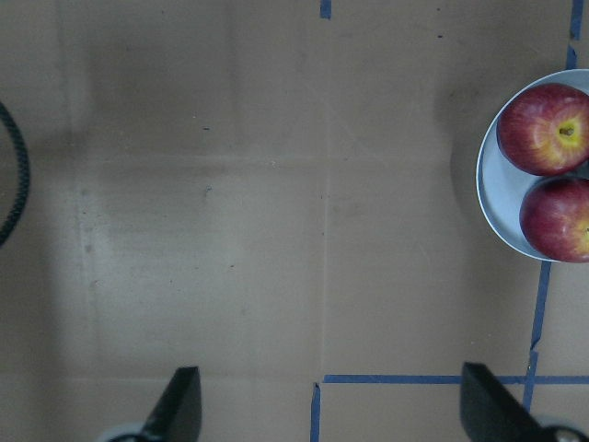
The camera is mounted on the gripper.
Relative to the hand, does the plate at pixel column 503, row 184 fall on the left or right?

Right, that's it.

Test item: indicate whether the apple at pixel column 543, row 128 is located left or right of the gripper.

Right.

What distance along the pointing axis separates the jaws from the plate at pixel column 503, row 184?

It's 26.0 centimetres.

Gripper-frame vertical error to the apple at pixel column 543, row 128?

Shift 11.6 centimetres up.

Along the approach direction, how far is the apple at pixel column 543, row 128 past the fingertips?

Looks like 19.5 centimetres.

